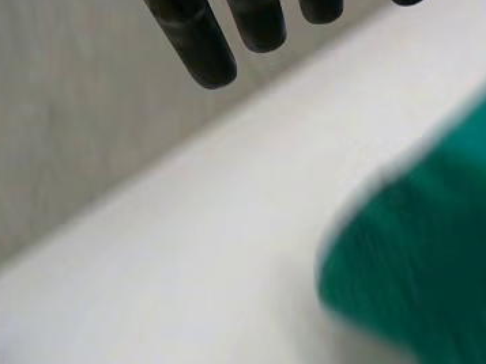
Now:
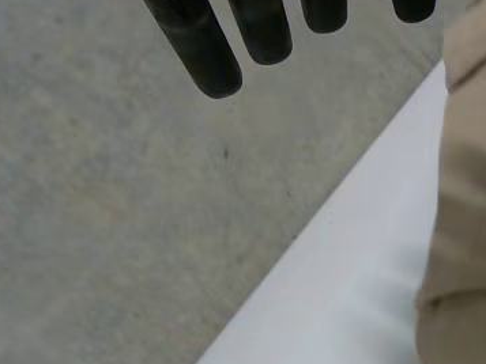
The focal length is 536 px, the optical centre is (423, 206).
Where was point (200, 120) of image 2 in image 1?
[31, 81]
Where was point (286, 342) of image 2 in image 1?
[33, 296]
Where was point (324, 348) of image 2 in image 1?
[42, 315]
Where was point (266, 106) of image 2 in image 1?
[99, 82]
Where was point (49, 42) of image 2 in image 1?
out of view
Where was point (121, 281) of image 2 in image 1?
out of view
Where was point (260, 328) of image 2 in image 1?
[32, 272]
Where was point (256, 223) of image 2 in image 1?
[69, 178]
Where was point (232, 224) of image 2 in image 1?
[44, 174]
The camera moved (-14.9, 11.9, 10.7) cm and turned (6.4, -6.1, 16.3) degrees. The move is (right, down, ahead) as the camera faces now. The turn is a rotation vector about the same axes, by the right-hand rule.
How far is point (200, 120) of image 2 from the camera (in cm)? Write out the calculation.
Match in image 1: (31, 81)
Lens distortion: too large to triangulate
Estimated depth: about 47.0 cm
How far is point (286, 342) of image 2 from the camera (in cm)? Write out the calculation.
Match in image 1: (33, 296)
Lens distortion: too large to triangulate
Estimated depth: about 36.0 cm
